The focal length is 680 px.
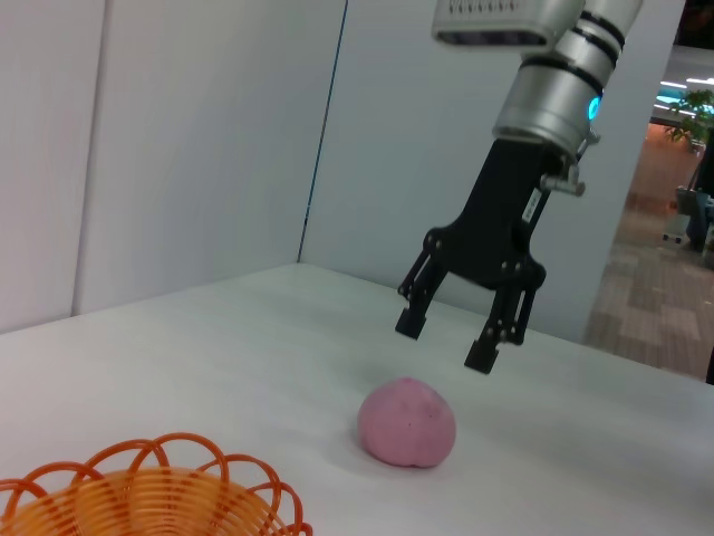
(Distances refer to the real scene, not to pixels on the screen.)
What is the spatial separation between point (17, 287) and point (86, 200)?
0.283 ft

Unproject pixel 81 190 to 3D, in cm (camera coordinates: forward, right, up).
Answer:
(54.3, -21.2, 6.4)

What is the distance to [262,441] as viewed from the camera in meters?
0.431

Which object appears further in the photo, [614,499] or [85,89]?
[85,89]

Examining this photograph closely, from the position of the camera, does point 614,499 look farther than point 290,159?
No

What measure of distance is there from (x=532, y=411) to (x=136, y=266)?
1.217 ft

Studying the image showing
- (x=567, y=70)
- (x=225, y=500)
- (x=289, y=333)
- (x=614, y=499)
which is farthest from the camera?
(x=289, y=333)

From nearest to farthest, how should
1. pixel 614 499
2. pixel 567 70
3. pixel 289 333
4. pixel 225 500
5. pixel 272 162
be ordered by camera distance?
pixel 225 500 < pixel 567 70 < pixel 614 499 < pixel 289 333 < pixel 272 162

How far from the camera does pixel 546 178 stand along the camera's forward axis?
0.399m

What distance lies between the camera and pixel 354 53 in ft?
2.756

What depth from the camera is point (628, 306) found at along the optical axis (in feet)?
12.487

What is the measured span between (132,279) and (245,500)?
0.349 m

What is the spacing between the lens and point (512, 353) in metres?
0.704

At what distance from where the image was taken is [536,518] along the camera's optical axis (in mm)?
405

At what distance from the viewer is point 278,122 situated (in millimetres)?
768

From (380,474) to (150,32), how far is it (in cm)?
39.4

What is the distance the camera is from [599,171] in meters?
0.780

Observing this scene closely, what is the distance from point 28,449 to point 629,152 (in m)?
0.669

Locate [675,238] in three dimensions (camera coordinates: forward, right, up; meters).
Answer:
(4.532, 2.151, 0.219)

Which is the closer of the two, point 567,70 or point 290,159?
point 567,70

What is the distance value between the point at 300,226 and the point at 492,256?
516mm

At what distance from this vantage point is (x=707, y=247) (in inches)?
176.54

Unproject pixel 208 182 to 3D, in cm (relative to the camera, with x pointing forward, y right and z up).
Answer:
(68.4, -14.2, 8.9)
